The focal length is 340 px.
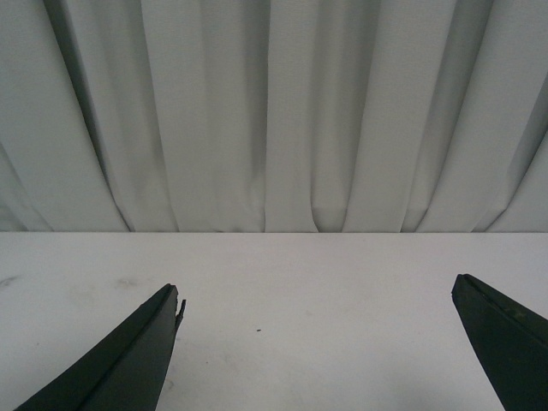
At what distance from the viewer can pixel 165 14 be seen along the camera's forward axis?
376 millimetres

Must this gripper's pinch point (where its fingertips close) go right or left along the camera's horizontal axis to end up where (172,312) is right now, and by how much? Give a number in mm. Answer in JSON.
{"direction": "left", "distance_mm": 37}

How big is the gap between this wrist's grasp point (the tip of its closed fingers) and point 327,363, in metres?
0.312

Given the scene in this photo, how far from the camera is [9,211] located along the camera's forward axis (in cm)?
57.4

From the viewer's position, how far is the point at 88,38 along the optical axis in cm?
39.8

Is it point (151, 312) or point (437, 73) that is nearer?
point (151, 312)

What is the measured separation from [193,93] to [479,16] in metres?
0.350

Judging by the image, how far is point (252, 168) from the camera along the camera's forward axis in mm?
501

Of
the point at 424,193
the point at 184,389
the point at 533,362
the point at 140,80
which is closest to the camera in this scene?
the point at 533,362

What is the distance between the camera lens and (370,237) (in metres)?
0.572

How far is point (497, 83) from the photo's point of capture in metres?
0.409

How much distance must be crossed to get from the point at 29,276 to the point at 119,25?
38.0cm

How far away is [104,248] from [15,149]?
0.191 meters

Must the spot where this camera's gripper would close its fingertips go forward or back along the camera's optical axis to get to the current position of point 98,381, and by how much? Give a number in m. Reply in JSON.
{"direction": "back", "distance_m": 0.034}

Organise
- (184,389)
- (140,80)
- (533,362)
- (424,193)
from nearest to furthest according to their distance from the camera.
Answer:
1. (533,362)
2. (184,389)
3. (140,80)
4. (424,193)

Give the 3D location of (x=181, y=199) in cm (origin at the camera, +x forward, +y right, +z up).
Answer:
(53.3, -14.4, 1.5)

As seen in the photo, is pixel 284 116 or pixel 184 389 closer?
pixel 184 389

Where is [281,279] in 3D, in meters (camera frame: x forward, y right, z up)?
(0.490, 0.010, -0.100)

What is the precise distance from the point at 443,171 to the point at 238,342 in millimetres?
371

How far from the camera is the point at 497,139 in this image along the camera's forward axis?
45.3 cm

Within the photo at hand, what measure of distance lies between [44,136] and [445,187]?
1.919 feet

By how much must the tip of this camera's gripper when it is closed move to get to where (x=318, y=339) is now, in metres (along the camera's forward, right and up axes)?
(0.299, 0.044, -0.130)

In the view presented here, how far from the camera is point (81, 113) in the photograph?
1.538 feet

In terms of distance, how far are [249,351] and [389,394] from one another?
0.153 metres

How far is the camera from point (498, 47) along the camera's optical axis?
0.389m

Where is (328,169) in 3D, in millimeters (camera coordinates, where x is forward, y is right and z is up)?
(502, 79, 60)

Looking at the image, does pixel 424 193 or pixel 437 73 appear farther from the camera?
pixel 424 193
